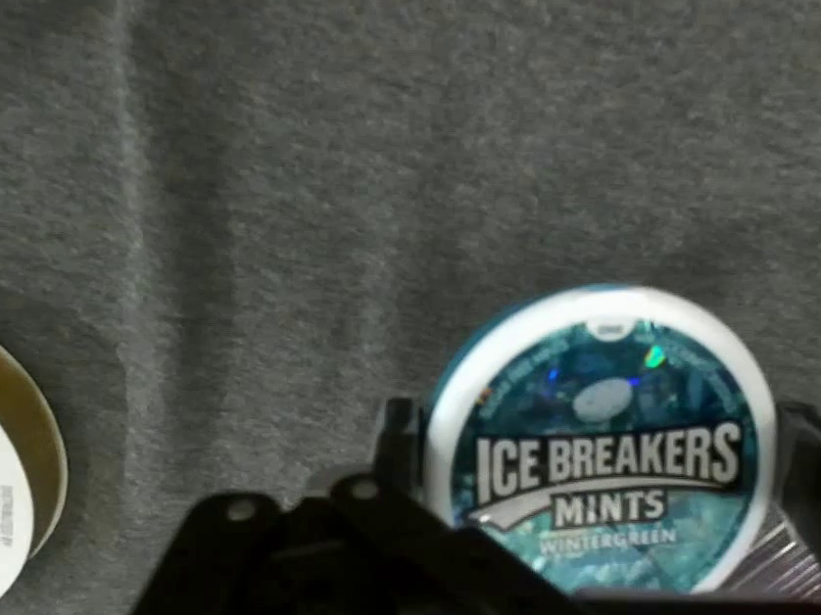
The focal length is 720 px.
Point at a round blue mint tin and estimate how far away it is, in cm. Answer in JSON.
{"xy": [599, 458], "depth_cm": 15.1}
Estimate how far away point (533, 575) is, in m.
0.092
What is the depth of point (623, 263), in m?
0.190
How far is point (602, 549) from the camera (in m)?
0.154
